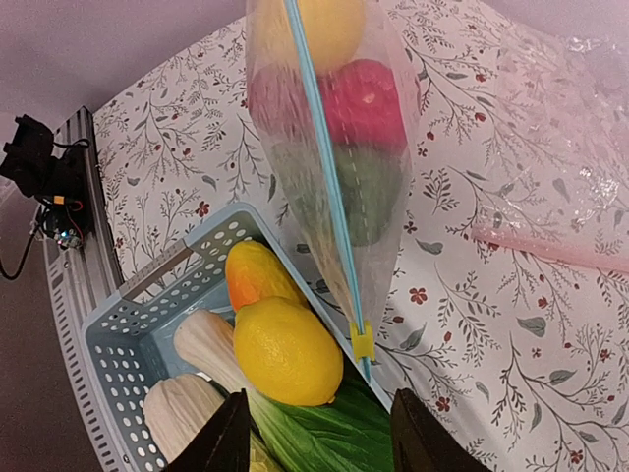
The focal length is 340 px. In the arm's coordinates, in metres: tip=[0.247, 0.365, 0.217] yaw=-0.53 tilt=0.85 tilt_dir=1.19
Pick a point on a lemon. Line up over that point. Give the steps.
Lemon: pixel (287, 354)
Spot straight below the gripper: (356, 382)
Gap right in the picture ≈ -0.038 m
Gap up in the picture ≈ 0.022 m
Picture right, in the arm's axes = (cos(yaw), sin(yaw)) = (cos(-0.53), sin(-0.53)) = (0.863, -0.506)
Picture up, in the arm's axes = (-sin(yaw), cos(yaw)) = (0.506, 0.863)
Move = gap right × picture right + gap up × picture up = -0.038 × (0.863, -0.506) + 0.022 × (0.506, 0.863) = (-0.022, 0.038) m
New position = tip + move = (0.247, 0.365) + (-0.022, 0.038) = (0.225, 0.403) m
Distance to move = √((-0.022)² + 0.038²) = 0.044 m
Lined up already (within 0.02 m)? 0.044 ≥ 0.02, so no
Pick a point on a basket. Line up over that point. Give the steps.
Basket: pixel (130, 353)
Spot straight below the gripper: (356, 382)
Gap right in the picture ≈ -0.236 m
Gap up in the picture ≈ 0.018 m
Picture right, in the arm's axes = (cos(yaw), sin(yaw)) = (cos(-0.53), sin(-0.53)) = (0.863, -0.506)
Picture up, in the arm's axes = (-sin(yaw), cos(yaw)) = (0.506, 0.863)
Move = gap right × picture right + gap up × picture up = -0.236 × (0.863, -0.506) + 0.018 × (0.506, 0.863) = (-0.195, 0.135) m
New position = tip + move = (0.247, 0.365) + (-0.195, 0.135) = (0.052, 0.500) m
Distance to move = √((-0.195)² + 0.135²) = 0.237 m
Lined up already (within 0.02 m)? 0.237 ≥ 0.02, so no
